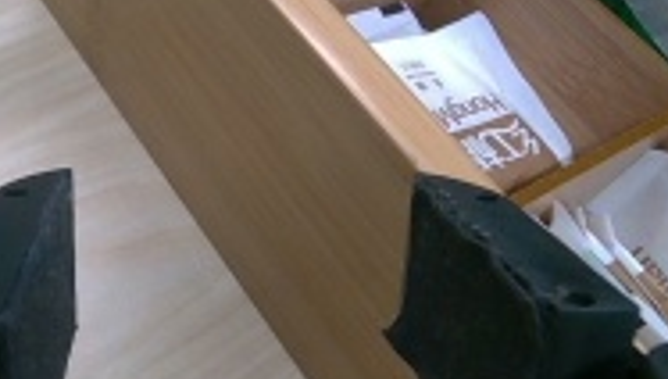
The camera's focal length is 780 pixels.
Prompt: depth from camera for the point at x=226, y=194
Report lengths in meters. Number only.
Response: 0.192

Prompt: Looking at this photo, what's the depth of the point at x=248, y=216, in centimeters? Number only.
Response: 18.8

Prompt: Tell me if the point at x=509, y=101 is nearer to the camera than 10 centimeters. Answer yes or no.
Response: no

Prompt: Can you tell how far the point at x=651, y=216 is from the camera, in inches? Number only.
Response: 7.8

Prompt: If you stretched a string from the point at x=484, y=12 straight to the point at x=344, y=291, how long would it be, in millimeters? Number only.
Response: 90

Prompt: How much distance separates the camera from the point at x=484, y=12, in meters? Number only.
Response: 0.216

